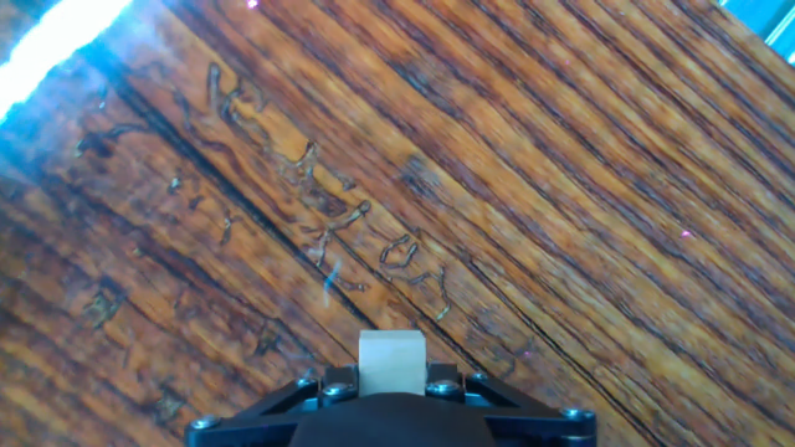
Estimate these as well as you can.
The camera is 0.356 metres above the work surface.
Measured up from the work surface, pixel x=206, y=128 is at 0.000 metres.
